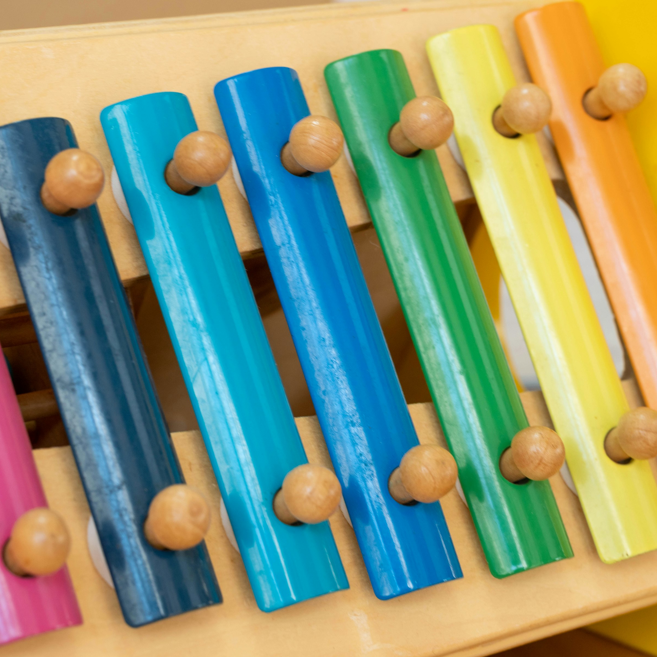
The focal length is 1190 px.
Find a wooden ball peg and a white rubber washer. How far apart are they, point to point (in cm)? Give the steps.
Wooden ball peg: pixel (423, 475), depth: about 23.9 cm
White rubber washer: pixel (98, 553), depth: about 24.0 cm
Offset in the image plane: about 6.8 cm
Depth offset = 24.0 - 23.9 = 0.1 cm
Distance = sqrt(offset in the image plane^2 + depth offset^2) = sqrt(6.8^2 + 0.1^2) = 6.8 cm
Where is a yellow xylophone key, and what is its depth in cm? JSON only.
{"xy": [549, 290], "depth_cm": 28.0}
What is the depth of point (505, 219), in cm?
28.2
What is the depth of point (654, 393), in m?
0.287
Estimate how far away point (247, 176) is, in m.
0.262
